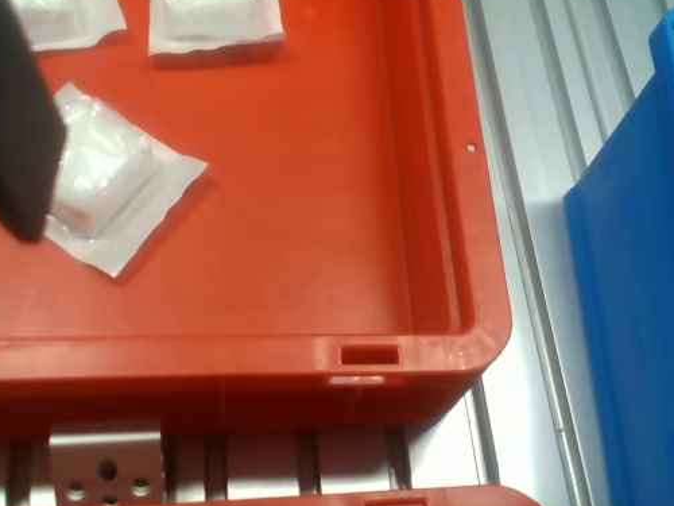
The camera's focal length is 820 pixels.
- In this picture, how far from the camera is the bandages at <99, 180>?
- ~374 millimeters
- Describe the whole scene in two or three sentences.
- A shallow red plastic tray with some white packets in it rests on a grooved silver surface. A blue plastic object stands on the right, and a dark, blurry shape covers part of the left edge. Below the tray are a metal bracket with holes and the edge of another red object.
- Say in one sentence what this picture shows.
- A red plastic tray holding a few white packets sits on a grooved metallic surface, with a blue object at the right edge.
- how far away is point <97, 165> from the bandages at <99, 180>
- ~7 millimeters
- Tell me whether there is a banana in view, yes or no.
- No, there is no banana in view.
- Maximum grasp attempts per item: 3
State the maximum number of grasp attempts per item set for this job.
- The maximum is 3 grasp attempts per item.
- Can you tell me whether point <175, 379> or point <546, 355> is closer to the camera?
- point <175, 379>
